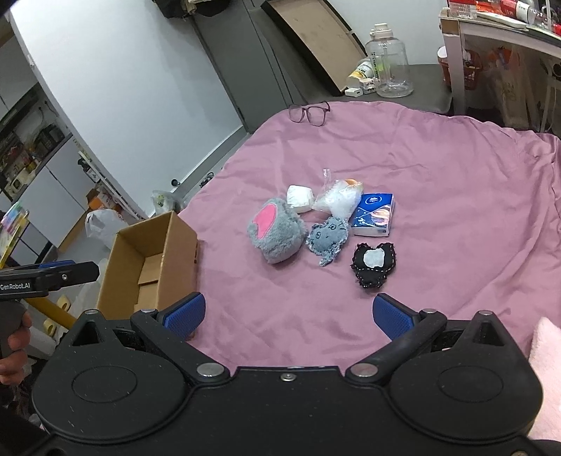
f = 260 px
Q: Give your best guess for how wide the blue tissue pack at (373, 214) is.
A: It measures about 5.5 centimeters.
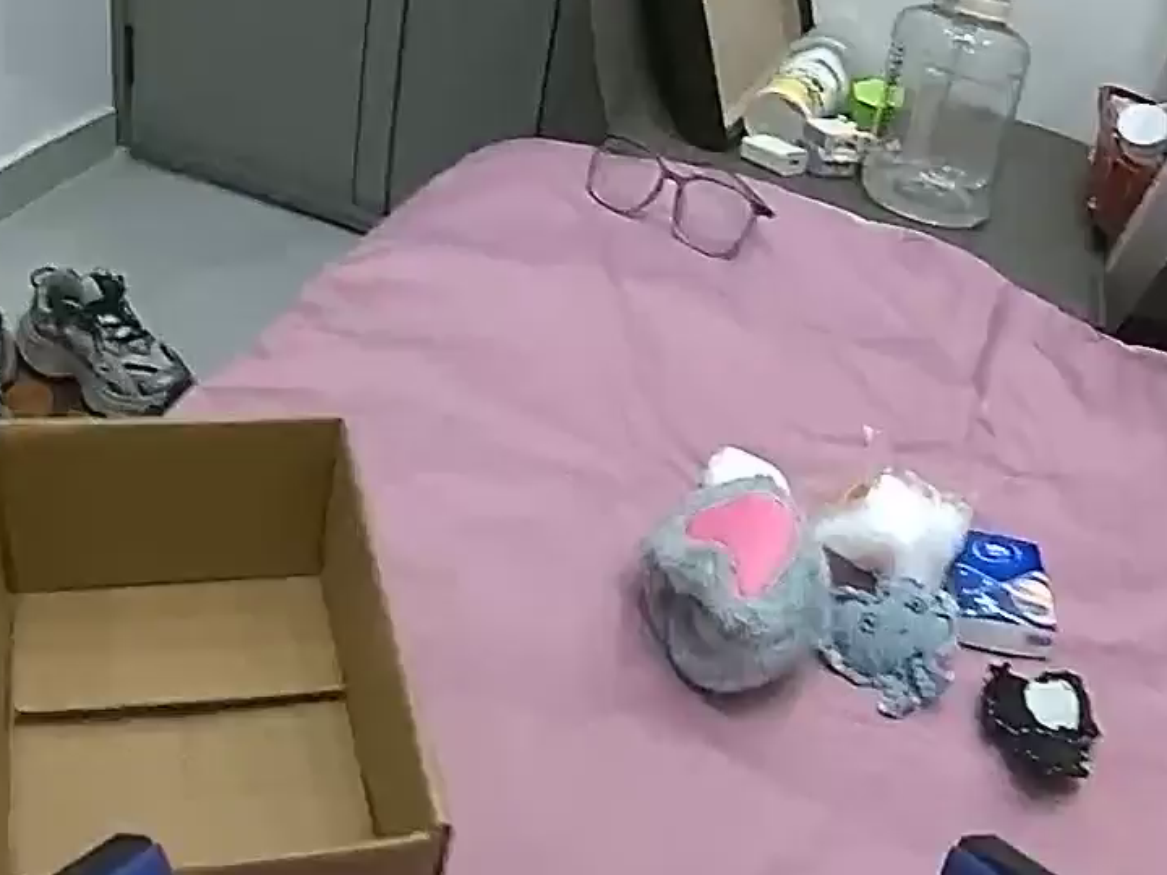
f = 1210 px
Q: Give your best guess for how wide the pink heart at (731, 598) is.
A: It measures about 8.8 centimeters.
